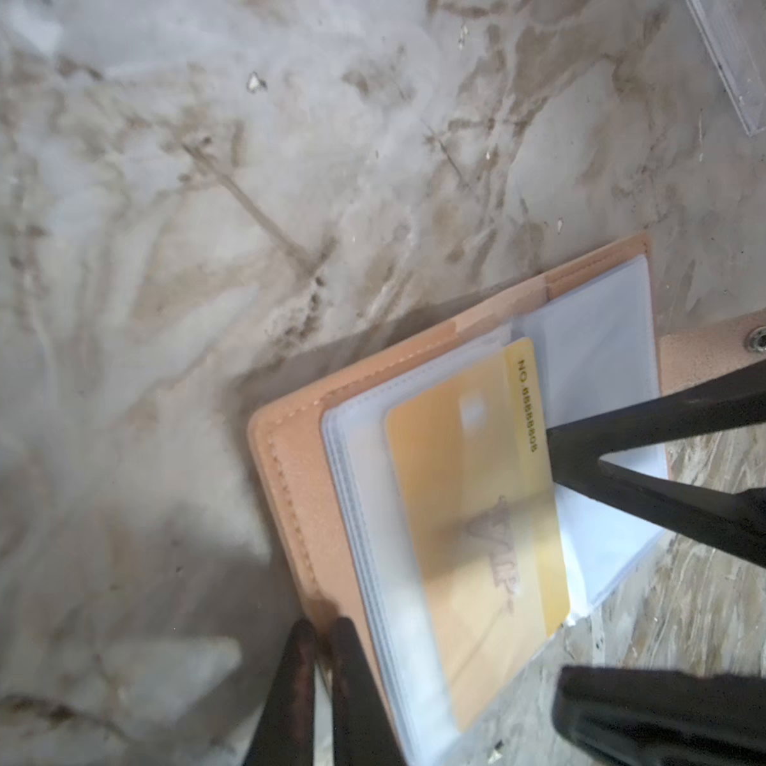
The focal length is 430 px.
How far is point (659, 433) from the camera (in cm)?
11.4
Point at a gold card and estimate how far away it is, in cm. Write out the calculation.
Position in the image: (467, 435)
Edge pixels: (457, 375), (508, 681)
Apparent size = √((508 − 457)² + (681 − 375)²) = 310 px
Physical size ≈ 8.7 cm
Depth = focal length × physical size / apparent size = 430 × 8.7 / 310 = 12.1 cm
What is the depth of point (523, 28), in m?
0.123
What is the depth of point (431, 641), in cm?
11.0
